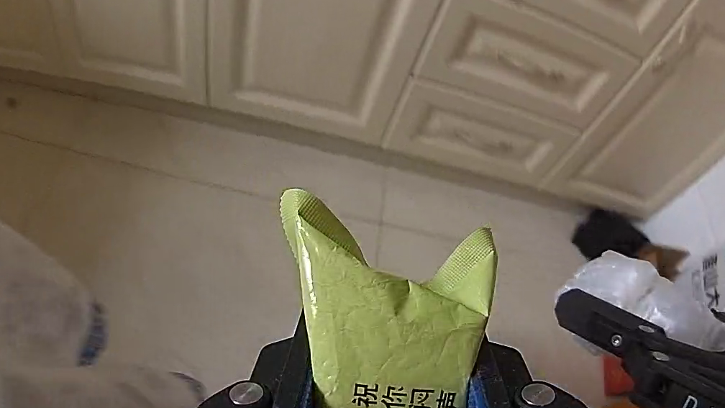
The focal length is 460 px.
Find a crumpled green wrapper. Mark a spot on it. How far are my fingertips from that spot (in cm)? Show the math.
Where the fingertips would meet: pixel (386, 315), depth ~ 13.1 cm
Crumpled green wrapper: pixel (393, 326), depth ~ 8.6 cm
Forward = object depth - fingertip depth = 8.6 - 13.1 = -4.5 cm
Right of the fingertips ~ 0.1 cm
Down from the fingertips ~ -1.0 cm
Straight-line distance = sqrt(forward**2 + right**2 + down**2) = sqrt((-4.5)**2 + 0.1**2 + (-1.0)**2) = 4.6 cm
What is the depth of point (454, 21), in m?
0.712
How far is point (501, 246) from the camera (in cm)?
102.7
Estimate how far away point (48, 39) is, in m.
0.754
